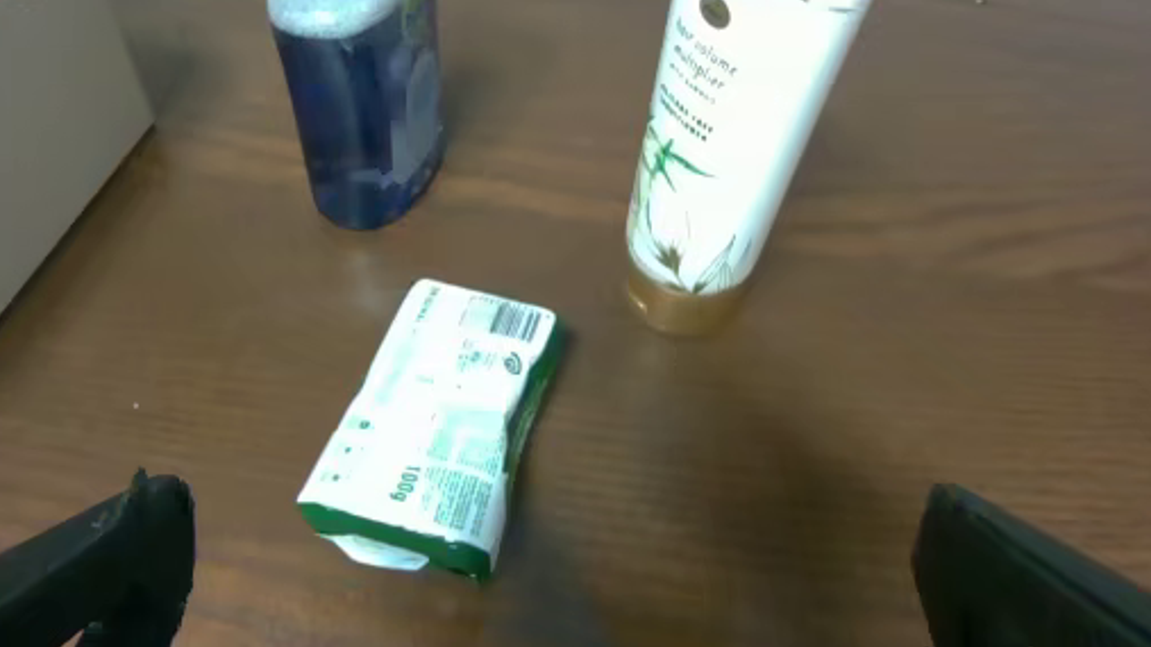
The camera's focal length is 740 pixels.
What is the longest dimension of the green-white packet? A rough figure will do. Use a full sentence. Tip to tip, the green-white packet measures about 9 cm.
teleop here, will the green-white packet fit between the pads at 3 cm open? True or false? false
